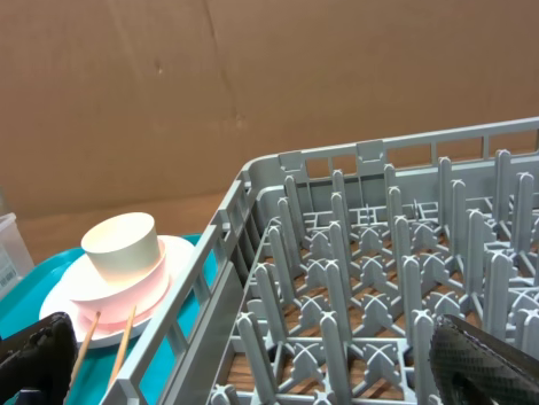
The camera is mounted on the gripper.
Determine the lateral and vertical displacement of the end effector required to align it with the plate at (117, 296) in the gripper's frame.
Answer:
It's 13.2 centimetres to the left and 16.8 centimetres down.
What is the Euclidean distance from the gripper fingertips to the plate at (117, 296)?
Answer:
Estimated at 30.5 centimetres.
